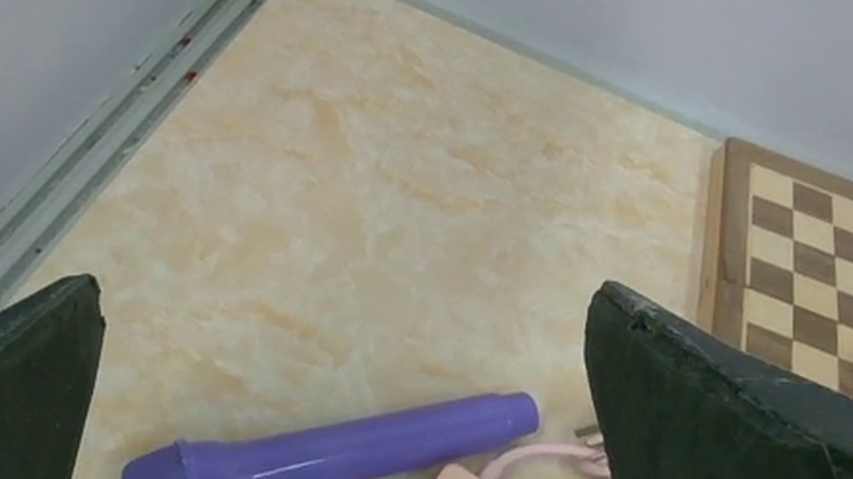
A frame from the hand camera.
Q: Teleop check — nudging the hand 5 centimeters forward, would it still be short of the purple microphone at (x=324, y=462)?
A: yes
